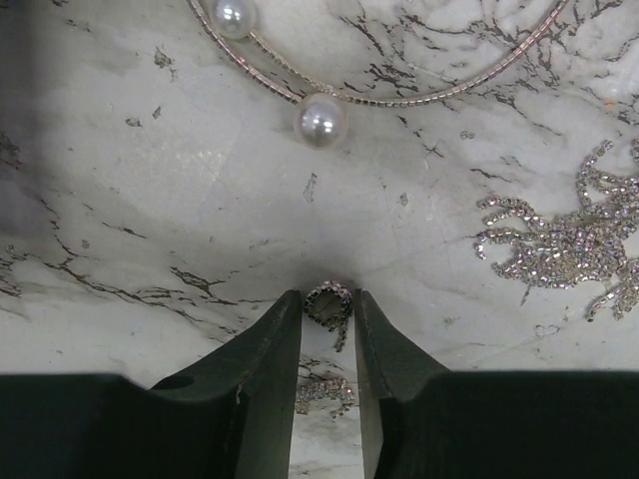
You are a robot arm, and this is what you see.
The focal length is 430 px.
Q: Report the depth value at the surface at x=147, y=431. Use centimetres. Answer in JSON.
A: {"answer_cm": 4.4}
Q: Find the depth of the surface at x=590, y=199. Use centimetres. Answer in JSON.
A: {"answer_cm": 13.4}
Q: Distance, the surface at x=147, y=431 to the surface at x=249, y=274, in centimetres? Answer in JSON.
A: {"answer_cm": 10.6}
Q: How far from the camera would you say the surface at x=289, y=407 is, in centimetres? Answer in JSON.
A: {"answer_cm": 12.1}
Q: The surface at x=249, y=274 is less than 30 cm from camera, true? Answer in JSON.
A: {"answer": true}
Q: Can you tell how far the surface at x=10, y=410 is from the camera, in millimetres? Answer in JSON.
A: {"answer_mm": 34}
